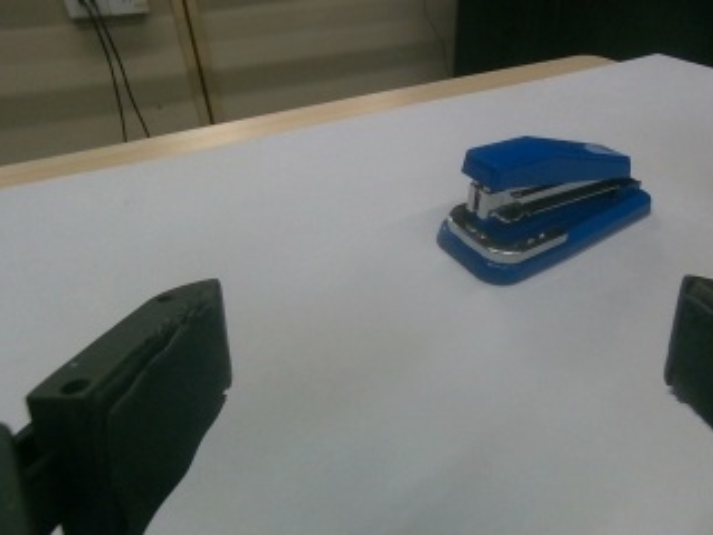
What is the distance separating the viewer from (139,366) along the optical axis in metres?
0.069

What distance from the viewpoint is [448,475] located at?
0.528 feet

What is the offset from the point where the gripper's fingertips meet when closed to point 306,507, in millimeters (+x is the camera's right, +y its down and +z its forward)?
(-36, 71, 45)

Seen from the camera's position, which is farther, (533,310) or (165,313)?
(533,310)

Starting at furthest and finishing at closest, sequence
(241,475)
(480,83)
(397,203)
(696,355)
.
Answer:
(480,83) → (397,203) → (241,475) → (696,355)

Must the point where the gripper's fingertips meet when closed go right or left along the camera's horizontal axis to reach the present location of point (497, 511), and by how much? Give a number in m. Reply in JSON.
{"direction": "right", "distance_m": 0.025}

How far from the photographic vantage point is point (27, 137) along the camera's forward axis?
122.0 centimetres

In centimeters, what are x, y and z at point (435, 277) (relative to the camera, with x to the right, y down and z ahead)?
(4.1, 0.5, 24.4)

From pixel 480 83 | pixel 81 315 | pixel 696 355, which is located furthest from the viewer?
pixel 480 83

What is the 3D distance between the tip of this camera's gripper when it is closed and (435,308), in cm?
11.7

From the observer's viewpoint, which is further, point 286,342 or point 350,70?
point 350,70

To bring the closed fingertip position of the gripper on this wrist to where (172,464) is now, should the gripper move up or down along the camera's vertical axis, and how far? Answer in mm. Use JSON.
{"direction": "down", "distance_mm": 23}

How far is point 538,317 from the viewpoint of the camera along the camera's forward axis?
0.218 metres

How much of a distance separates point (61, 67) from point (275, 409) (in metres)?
1.308

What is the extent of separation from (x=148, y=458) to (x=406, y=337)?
6.00 inches

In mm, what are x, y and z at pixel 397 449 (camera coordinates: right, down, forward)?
(15, 64, 170)

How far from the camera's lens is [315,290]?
24.0 centimetres

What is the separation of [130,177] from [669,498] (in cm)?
34.8

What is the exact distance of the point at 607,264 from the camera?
24.6 cm

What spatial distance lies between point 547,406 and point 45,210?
0.307m

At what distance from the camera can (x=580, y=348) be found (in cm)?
20.2

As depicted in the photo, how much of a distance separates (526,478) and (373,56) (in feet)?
5.381

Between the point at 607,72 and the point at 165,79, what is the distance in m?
1.169

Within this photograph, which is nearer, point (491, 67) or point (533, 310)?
point (533, 310)

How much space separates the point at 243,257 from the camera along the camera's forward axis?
26.5 cm

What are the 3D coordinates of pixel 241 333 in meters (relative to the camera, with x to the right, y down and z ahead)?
(-0.050, 0.029, 0.220)

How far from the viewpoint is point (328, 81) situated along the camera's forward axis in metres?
1.567
